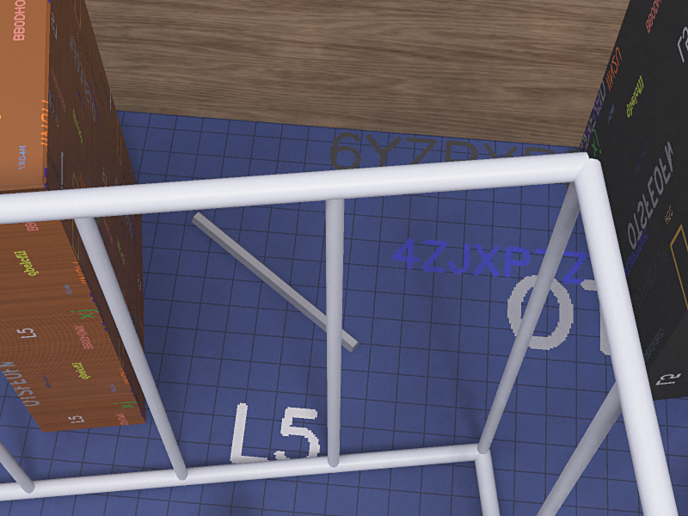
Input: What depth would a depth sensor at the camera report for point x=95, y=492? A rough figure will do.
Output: roughly 41 cm
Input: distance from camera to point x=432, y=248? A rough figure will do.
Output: roughly 46 cm
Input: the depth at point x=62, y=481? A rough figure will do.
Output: roughly 41 cm
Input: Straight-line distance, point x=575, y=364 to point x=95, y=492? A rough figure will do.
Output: roughly 18 cm
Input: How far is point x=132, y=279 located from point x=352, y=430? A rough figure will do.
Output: roughly 10 cm
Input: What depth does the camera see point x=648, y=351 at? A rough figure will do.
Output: roughly 40 cm
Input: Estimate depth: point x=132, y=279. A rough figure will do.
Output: roughly 42 cm
